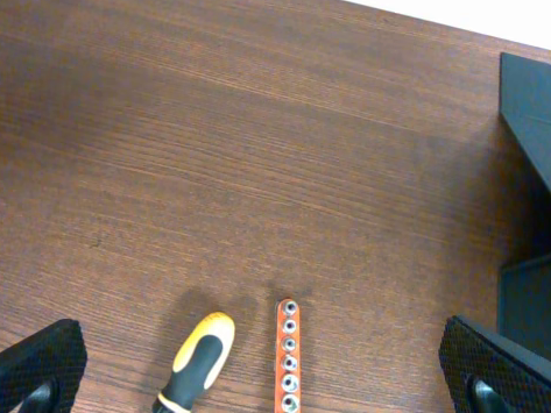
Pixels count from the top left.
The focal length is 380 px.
Right now, the screwdriver is 16.9 cm from the gripper tips.
